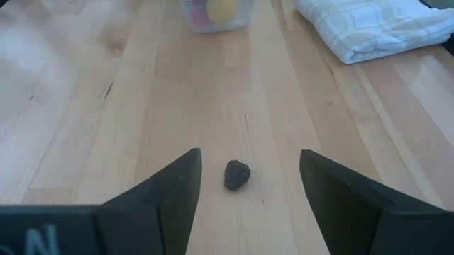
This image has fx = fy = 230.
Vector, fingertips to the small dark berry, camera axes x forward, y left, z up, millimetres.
(99, 2, -24)
